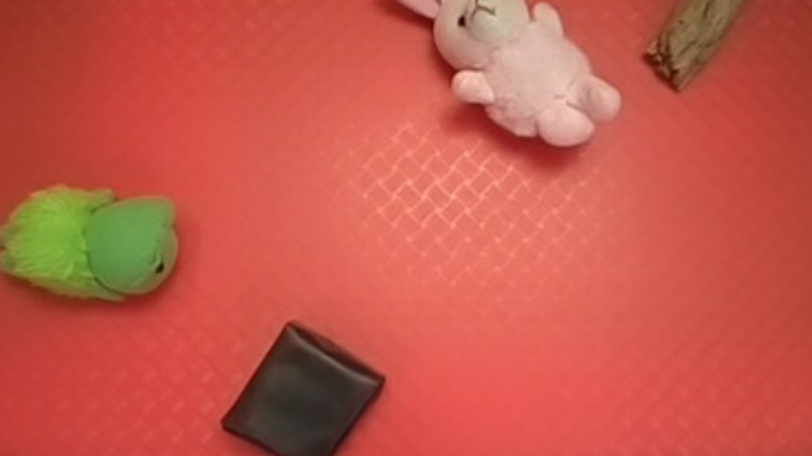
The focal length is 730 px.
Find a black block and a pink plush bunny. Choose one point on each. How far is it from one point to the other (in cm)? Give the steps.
Black block: at (302, 397), depth ≈ 26.6 cm
Pink plush bunny: at (505, 47), depth ≈ 27.8 cm
Gap in the image plane ≈ 15.3 cm
Depth gap = 27.8 - 26.6 = 1.2 cm
Straight-line distance = √(gap in the image plane² + depth gap²) = √(15.3² + 1.2²) = 15.3 cm
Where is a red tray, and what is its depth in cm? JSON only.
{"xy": [711, 331], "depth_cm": 29.7}
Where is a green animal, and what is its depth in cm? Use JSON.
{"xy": [91, 245], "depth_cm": 26.9}
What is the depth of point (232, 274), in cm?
29.4
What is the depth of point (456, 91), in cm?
28.6
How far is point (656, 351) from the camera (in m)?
0.296
